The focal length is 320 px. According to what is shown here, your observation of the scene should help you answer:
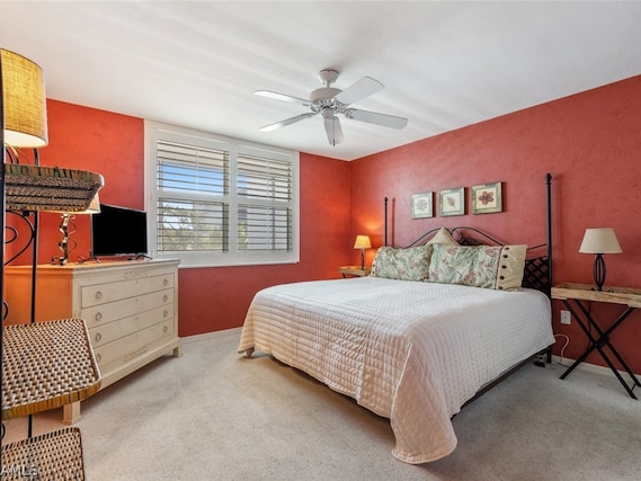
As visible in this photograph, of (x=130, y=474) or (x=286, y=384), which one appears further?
(x=286, y=384)

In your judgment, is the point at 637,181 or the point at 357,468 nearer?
the point at 357,468

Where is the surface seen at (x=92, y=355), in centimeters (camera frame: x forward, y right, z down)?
(88, -63, 32)

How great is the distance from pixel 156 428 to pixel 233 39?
2542 mm

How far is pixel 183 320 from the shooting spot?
368 cm

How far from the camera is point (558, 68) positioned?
2.50 m

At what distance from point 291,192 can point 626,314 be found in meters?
3.76

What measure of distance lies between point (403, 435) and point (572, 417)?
128 cm

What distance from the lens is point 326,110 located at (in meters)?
2.52

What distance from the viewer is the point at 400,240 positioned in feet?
14.9

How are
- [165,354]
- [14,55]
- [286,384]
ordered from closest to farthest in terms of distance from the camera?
[14,55] < [286,384] < [165,354]

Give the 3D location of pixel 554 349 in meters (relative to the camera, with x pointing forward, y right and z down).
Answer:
(3.06, 2.23, 1.04)

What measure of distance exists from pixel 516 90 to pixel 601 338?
2219 mm

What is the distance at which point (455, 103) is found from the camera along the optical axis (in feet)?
10.2

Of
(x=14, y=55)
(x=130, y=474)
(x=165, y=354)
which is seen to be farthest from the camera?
(x=165, y=354)

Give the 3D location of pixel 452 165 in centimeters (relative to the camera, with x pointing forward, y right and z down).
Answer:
(391, 160, -92)

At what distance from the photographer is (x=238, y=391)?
2.48 meters

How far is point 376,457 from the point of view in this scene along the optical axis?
5.68ft

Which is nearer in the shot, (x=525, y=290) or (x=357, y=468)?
(x=357, y=468)

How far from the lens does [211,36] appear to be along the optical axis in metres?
2.08

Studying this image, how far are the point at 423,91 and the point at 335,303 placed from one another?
79.8 inches

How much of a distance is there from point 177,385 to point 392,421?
1749 mm

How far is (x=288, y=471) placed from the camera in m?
1.64
